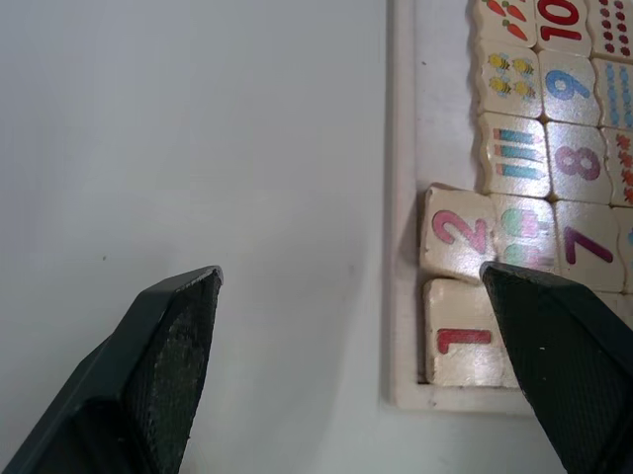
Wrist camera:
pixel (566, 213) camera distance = 15 centimeters
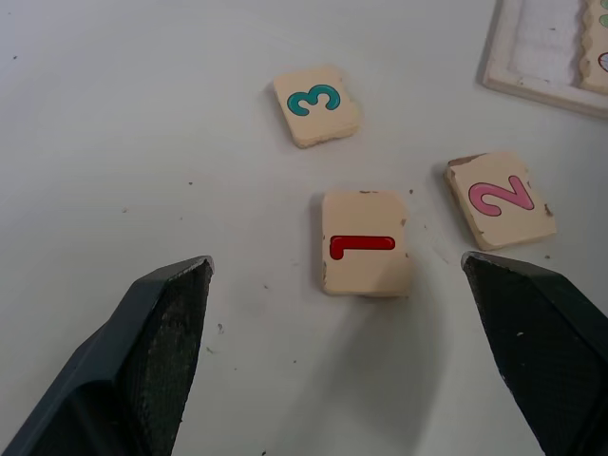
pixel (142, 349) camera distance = 6 centimeters
